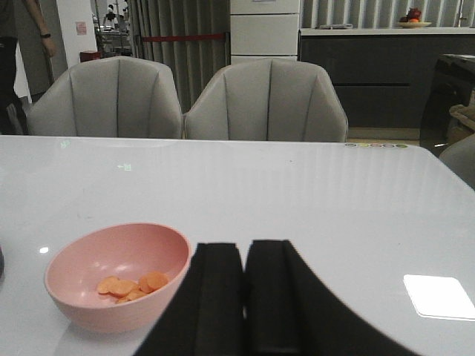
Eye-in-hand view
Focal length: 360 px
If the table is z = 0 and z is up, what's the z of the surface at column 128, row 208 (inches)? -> 0 inches
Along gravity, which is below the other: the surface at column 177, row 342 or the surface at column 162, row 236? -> the surface at column 162, row 236
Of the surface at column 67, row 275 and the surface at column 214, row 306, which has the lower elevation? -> the surface at column 67, row 275
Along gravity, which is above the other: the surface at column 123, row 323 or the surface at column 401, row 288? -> the surface at column 123, row 323
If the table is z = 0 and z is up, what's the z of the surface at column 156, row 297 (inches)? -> 2 inches
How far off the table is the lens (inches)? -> 11 inches
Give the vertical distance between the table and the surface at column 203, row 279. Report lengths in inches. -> 8 inches
